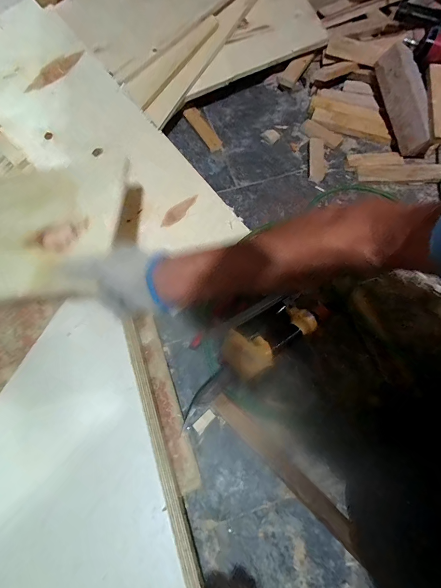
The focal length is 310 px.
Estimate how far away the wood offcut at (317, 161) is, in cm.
72.8
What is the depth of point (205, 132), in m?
0.742
